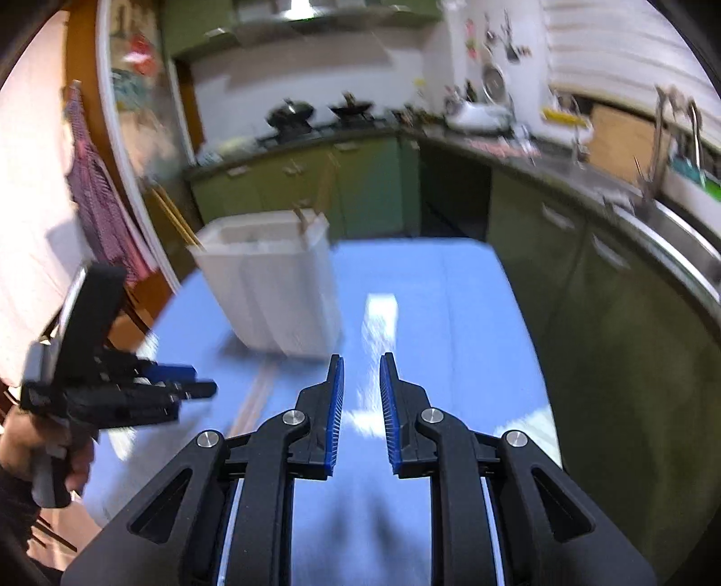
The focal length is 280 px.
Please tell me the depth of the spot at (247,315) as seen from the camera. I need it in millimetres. 293 millimetres.
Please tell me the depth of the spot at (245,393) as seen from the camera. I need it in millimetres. 289 millimetres.
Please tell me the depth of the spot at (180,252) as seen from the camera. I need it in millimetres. 1186 millimetres.
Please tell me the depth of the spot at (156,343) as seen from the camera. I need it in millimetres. 367 millimetres.
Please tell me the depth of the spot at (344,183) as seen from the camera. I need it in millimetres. 1555 millimetres.
